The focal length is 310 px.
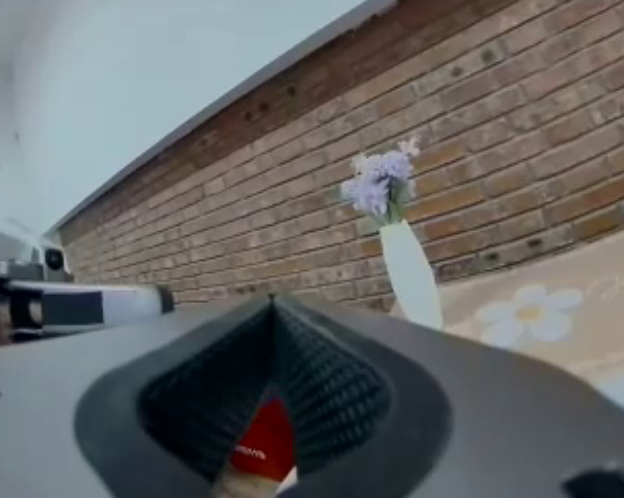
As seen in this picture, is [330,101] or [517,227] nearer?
[517,227]

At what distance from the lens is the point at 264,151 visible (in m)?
1.00

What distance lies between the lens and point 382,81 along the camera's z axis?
29.69 inches

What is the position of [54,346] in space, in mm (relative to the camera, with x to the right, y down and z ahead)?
(-62, 29, 66)

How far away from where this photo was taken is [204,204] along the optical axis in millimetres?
1217

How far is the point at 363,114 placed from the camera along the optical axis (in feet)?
2.66

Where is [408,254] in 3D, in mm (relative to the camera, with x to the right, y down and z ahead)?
(165, 13, 546)

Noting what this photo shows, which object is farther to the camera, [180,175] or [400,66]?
[180,175]

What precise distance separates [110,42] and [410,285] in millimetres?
1542

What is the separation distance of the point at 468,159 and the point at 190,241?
1.12 m

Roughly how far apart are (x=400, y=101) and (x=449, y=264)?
1.508ft

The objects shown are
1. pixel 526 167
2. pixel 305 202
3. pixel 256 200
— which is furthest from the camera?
pixel 256 200

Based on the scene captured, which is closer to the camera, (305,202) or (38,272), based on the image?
(38,272)

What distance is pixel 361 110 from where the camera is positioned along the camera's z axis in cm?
81.0

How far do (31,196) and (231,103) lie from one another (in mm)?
2434

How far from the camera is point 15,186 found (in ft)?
6.68

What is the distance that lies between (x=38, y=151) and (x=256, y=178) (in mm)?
2077

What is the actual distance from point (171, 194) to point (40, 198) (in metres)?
1.70

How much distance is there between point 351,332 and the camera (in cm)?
9.6

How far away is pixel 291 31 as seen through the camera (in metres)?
0.67

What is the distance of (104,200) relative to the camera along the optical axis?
64.83 inches

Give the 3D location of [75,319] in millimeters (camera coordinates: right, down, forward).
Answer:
(-144, 54, 171)

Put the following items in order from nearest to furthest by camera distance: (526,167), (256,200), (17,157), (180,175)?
(526,167)
(256,200)
(180,175)
(17,157)
